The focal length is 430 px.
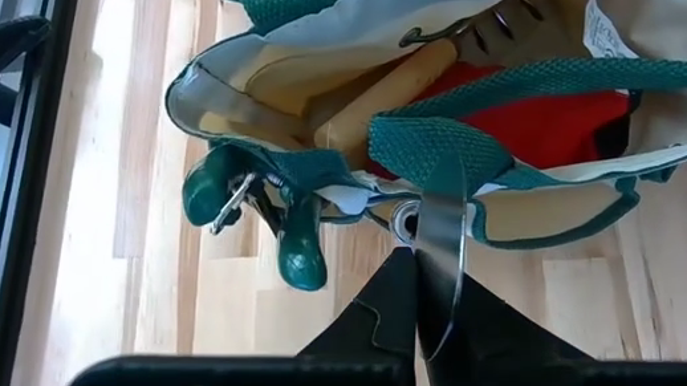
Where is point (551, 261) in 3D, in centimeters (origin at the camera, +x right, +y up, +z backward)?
(12.1, -4.0, -24.0)

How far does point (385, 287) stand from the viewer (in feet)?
0.267

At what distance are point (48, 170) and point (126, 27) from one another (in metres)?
0.134

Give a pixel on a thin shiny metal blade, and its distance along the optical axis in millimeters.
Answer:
(440,276), 84 millimeters

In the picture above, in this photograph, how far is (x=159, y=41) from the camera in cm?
36.4

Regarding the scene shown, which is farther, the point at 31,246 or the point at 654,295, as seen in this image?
the point at 31,246

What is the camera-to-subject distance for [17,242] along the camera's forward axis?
1.089 ft

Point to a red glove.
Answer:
(545, 125)

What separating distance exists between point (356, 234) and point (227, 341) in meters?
0.107

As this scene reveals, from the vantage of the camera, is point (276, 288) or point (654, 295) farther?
point (276, 288)

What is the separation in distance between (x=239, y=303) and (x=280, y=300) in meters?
0.029

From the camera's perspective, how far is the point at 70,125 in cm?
36.3

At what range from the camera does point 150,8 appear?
37.7 cm

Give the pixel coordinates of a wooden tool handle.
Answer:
(391, 84)

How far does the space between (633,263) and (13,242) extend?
41.6 centimetres

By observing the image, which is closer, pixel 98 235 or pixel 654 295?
pixel 654 295

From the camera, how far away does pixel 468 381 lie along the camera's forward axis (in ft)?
0.207

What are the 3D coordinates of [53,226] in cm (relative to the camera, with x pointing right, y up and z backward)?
(-21.9, -2.5, -33.9)

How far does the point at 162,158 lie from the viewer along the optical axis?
1.086ft

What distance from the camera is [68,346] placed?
0.307 metres
